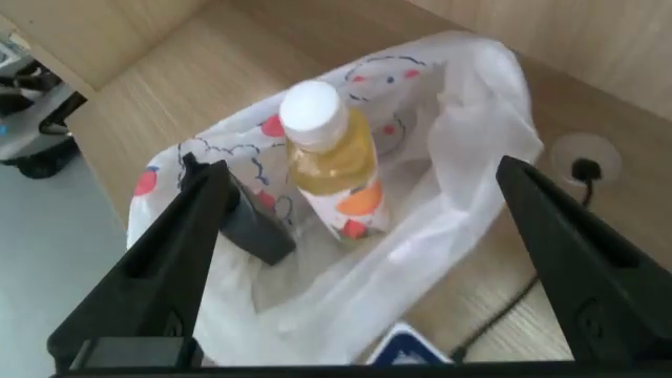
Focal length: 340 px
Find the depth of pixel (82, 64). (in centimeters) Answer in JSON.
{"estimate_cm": 52.6}
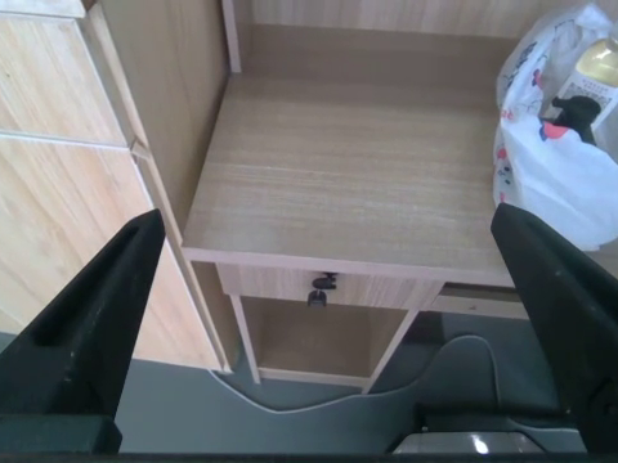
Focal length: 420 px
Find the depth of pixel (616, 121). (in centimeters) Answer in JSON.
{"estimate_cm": 55.7}
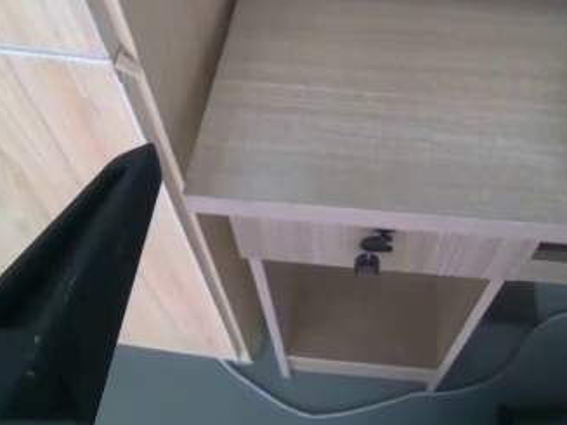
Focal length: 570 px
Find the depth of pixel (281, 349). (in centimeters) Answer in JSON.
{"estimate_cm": 97.1}
